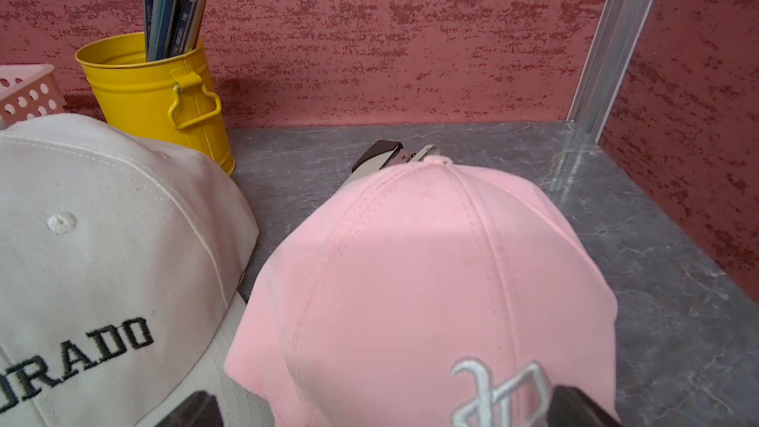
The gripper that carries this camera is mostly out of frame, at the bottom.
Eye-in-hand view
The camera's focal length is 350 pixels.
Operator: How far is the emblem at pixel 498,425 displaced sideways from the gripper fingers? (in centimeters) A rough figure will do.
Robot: right: 4 cm
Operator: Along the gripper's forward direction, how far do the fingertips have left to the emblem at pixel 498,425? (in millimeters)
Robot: 8 mm
